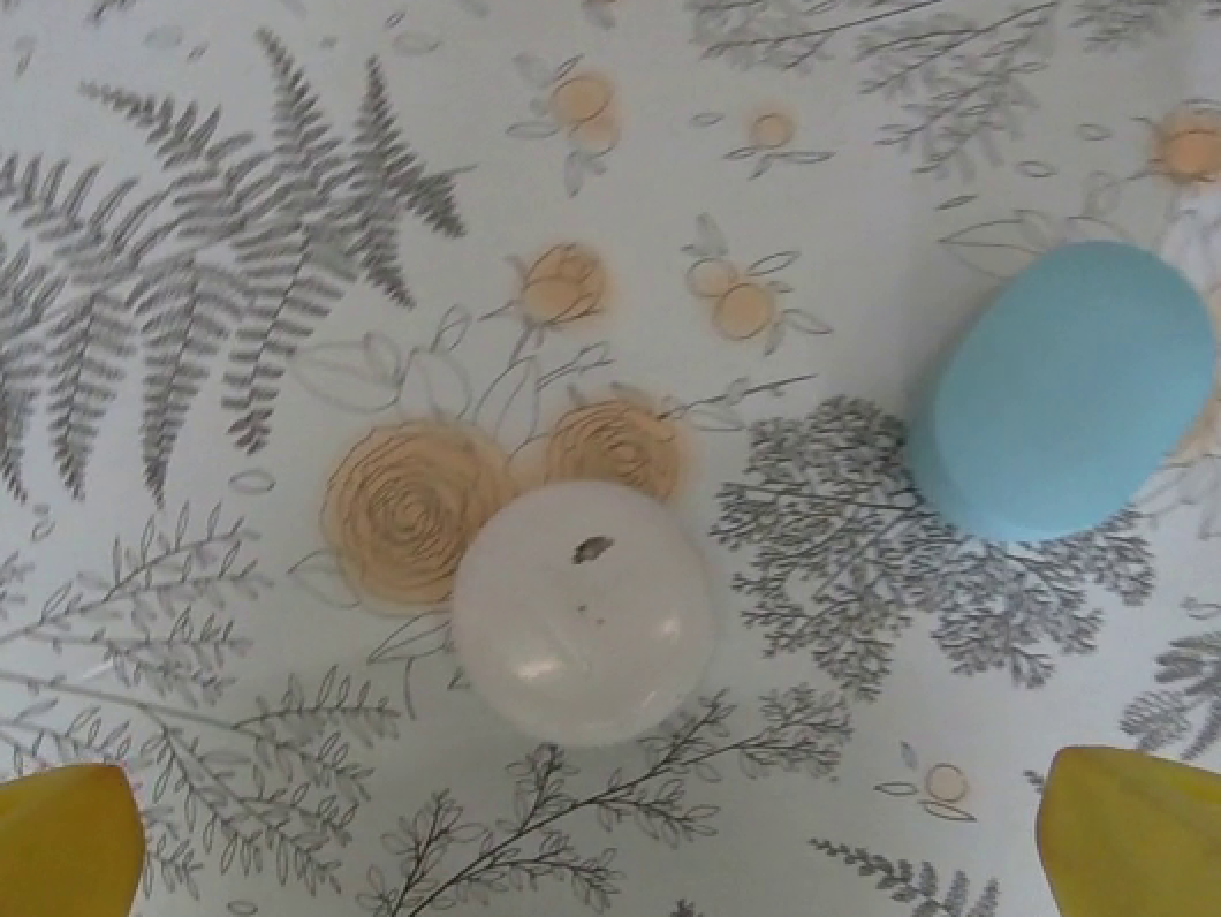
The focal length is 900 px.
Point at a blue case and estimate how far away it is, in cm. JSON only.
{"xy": [1077, 381], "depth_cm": 15.8}
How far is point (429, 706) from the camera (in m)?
0.179
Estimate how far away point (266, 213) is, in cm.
20.0
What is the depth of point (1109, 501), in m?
0.157
